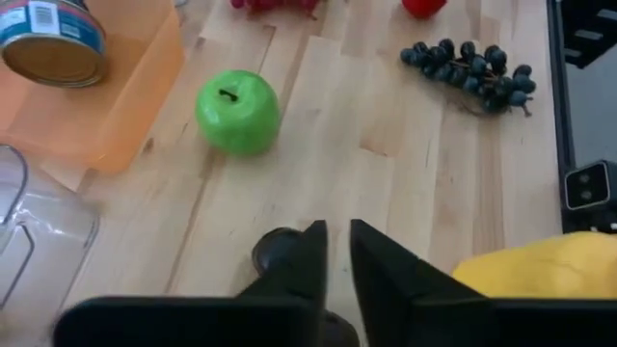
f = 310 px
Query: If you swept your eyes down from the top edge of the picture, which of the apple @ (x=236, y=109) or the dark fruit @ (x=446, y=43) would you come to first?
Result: the dark fruit
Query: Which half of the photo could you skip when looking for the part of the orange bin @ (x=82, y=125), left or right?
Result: right
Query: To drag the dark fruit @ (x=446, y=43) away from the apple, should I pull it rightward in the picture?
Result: yes
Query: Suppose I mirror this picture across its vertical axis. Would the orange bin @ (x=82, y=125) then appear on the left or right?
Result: right
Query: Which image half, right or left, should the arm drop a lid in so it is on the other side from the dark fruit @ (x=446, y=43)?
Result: left
